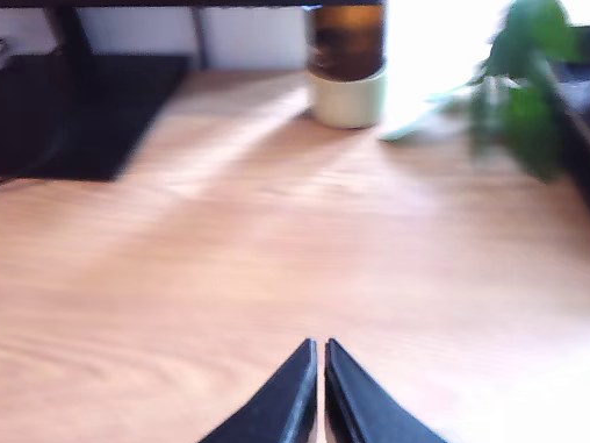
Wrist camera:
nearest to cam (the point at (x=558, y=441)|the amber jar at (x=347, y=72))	the point at (x=558, y=441)
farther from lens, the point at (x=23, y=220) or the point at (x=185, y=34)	the point at (x=185, y=34)
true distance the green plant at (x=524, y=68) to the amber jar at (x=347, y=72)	11.5cm
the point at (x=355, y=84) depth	37.5cm
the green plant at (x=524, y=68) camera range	33.6cm
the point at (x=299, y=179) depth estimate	36.5cm
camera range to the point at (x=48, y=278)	31.6cm
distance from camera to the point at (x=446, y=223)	31.9cm
